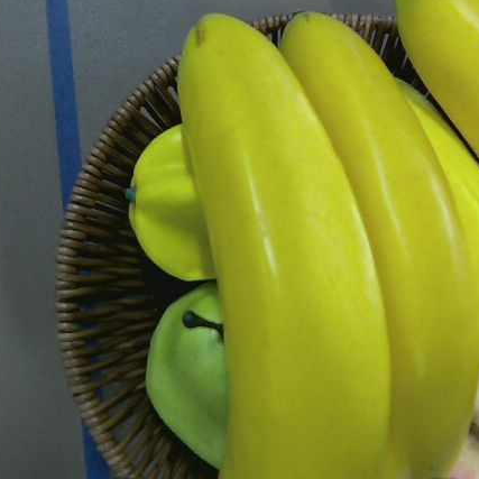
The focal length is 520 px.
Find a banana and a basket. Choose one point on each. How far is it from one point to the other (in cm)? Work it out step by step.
Banana: pixel (303, 310), depth ≈ 12.7 cm
Basket: pixel (113, 294), depth ≈ 21.4 cm
Gap across the image ≈ 6.8 cm
Depth gap = 21.4 - 12.7 = 8.7 cm
Total distance = √(gap across the image² + depth gap²) = √(6.8² + 8.7²) = 11.0 cm
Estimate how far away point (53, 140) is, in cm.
24.1
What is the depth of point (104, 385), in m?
0.20
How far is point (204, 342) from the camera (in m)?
0.16
